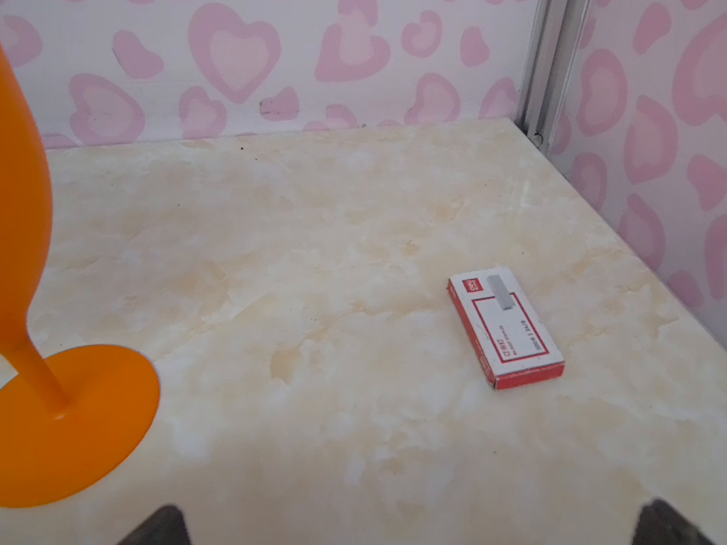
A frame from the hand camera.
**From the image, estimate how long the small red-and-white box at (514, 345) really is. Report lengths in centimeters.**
My estimate is 7.0 cm.

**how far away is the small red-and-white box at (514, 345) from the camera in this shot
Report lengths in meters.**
About 0.238 m from the camera.

